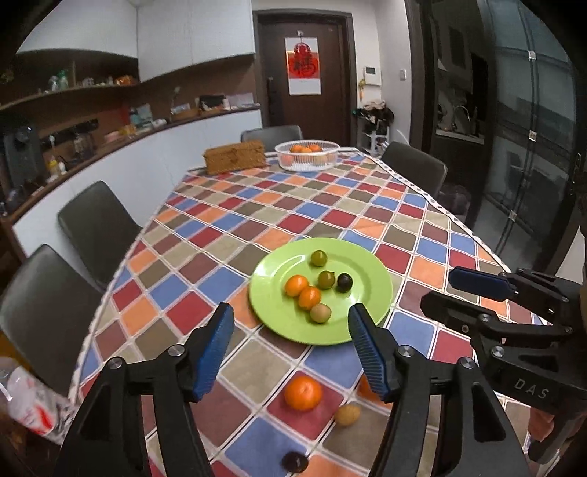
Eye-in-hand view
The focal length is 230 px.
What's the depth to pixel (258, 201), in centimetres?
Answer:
around 61 cm
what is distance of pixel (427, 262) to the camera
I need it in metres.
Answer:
around 0.37 m
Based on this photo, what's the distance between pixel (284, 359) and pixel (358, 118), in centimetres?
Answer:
around 233 cm
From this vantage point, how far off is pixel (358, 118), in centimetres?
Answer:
around 193 cm
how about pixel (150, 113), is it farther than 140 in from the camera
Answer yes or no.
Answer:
no
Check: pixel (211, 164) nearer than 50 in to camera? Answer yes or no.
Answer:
yes
